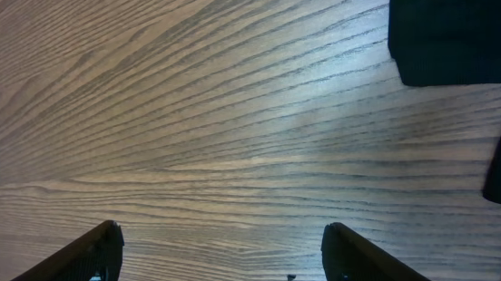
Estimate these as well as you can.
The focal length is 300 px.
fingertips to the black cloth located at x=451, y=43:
right: 0.118 m, then up: 0.049 m, then forward: 0.084 m
